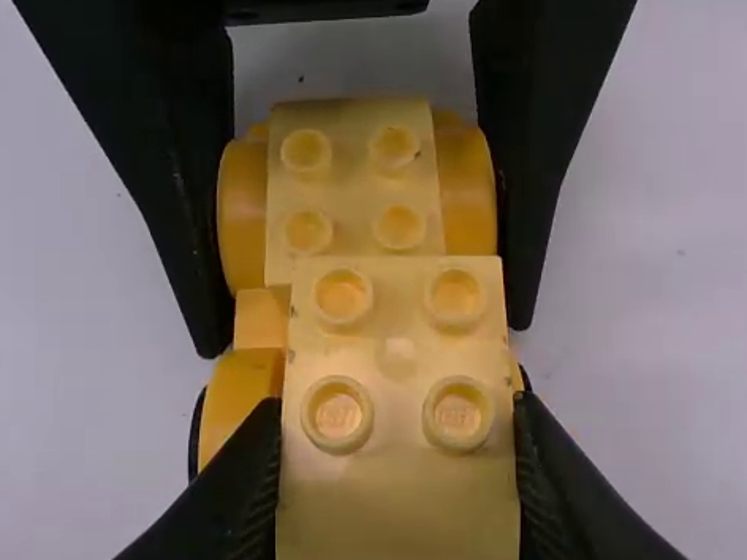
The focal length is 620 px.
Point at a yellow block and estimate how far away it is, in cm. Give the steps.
Pixel: (398, 467)
Endpoints: (282, 416), (511, 416)
Apparent size = 511 − 282 = 229 px
Real size ≈ 3.2 cm
Depth = focal length × real size ÷ apparent size = 620 × 3.2 ÷ 229 = 8.7 cm
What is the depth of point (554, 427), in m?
0.08
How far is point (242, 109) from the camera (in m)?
0.17
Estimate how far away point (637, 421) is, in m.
0.13
